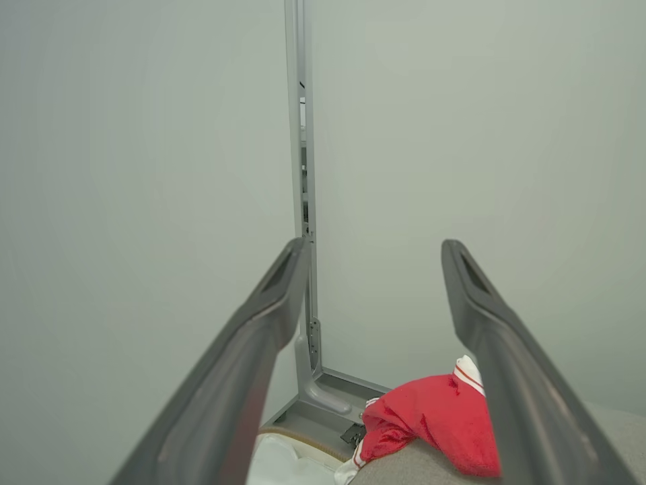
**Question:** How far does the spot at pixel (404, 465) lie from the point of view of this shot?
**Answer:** Approximately 35.5 cm.

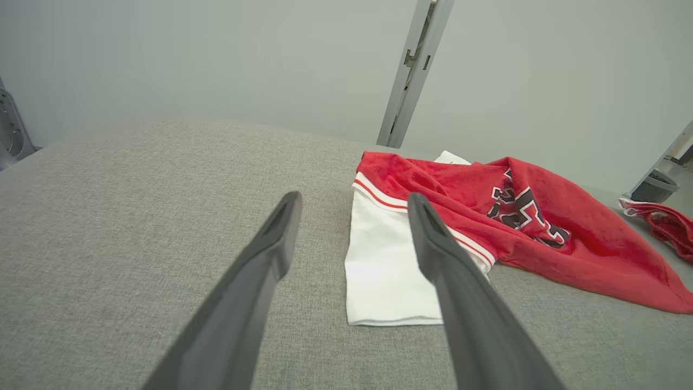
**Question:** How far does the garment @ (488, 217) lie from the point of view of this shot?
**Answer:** Approximately 26.6 cm.

